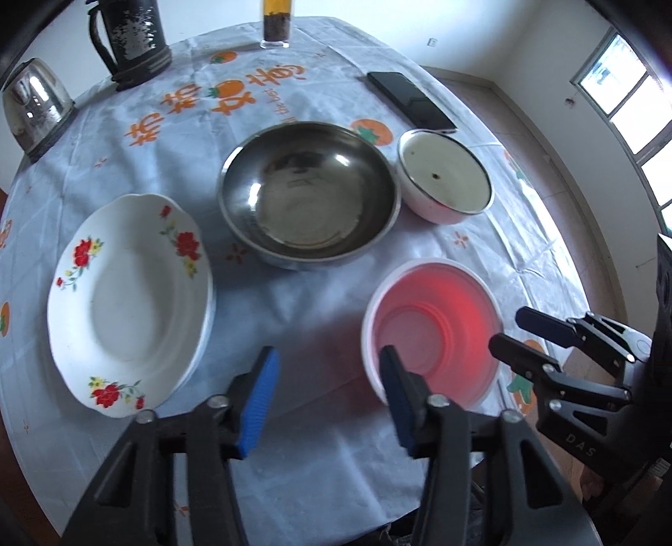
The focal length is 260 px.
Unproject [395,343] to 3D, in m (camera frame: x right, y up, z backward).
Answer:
(0.055, -0.046, -0.202)

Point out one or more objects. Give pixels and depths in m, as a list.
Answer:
- plates (128, 305): 0.167 m

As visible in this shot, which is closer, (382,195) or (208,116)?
(382,195)

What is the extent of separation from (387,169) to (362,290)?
10.0 centimetres

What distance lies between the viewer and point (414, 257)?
0.226m

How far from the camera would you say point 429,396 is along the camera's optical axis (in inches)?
2.99

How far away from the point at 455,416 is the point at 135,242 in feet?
0.808

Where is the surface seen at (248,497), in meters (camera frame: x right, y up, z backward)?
(-0.066, -0.174, -0.151)

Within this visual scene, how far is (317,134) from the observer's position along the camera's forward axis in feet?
0.605

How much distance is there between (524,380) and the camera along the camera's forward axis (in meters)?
0.209

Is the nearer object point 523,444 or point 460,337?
point 523,444

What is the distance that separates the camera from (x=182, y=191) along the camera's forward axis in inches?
8.47

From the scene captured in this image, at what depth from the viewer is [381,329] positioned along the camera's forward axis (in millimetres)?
203

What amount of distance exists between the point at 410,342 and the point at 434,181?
0.609ft

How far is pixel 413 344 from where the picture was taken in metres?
0.203

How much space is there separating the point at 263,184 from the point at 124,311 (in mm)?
160

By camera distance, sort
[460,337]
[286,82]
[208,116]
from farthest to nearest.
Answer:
1. [286,82]
2. [208,116]
3. [460,337]

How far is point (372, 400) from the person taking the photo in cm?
18.8
